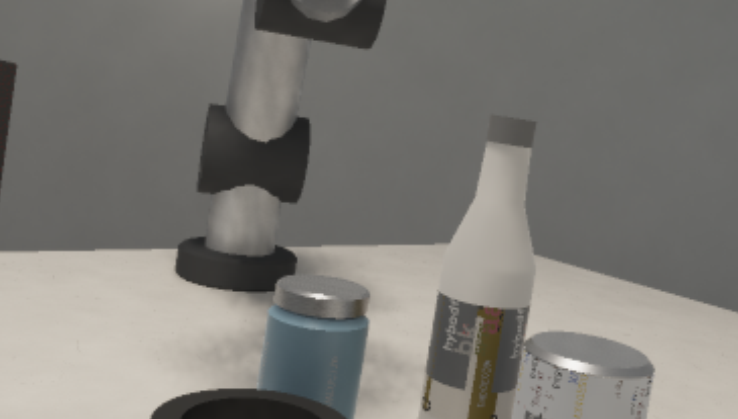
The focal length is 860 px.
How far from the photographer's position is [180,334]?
783 mm

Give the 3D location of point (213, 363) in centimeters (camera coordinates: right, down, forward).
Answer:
(-12.1, 12.2, 71.9)

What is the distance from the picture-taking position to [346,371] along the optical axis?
0.537m

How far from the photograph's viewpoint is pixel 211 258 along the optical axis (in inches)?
37.71

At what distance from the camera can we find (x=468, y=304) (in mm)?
527

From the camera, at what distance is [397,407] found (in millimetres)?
668

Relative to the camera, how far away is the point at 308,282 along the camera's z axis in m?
0.555

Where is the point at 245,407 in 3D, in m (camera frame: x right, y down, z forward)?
(-0.068, 0.113, 0.517)

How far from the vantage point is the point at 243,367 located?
2.356ft

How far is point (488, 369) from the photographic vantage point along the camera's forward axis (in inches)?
20.84

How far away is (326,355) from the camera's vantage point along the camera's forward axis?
528 mm

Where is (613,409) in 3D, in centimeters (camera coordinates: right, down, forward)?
(12.8, 10.5, 44.4)
